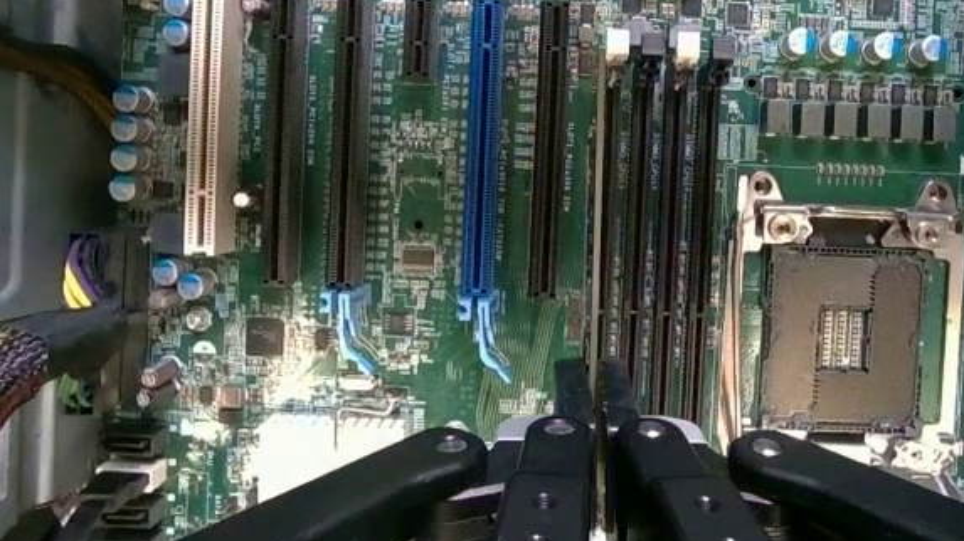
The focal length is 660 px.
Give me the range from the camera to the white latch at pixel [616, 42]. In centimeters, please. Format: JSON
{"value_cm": 18.7}
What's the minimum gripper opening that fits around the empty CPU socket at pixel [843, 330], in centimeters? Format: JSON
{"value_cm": 4.9}
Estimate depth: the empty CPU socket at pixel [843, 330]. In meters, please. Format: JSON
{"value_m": 0.207}
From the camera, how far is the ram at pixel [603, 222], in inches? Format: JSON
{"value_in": 8.0}
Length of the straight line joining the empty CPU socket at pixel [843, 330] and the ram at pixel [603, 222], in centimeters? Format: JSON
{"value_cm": 8.4}
